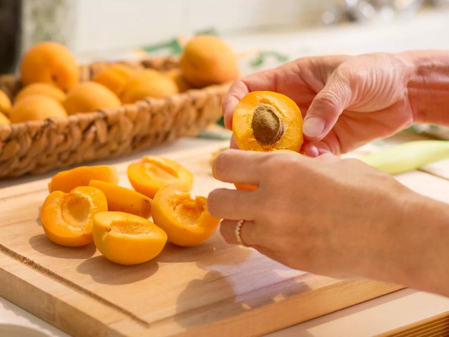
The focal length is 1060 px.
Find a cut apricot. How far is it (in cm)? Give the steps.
Location: (127, 238)
Edges: (93, 228), (164, 247)
Span in the image = √((164 − 93)² + (247 − 228)²) = 73 px
Real span ≈ 4.6 cm
Distance from the camera = focal length × real span / span in the image = 1060 × 4.6 / 73 = 66.8 cm
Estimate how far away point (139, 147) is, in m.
0.901
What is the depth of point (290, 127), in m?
0.724
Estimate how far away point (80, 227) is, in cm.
70.0
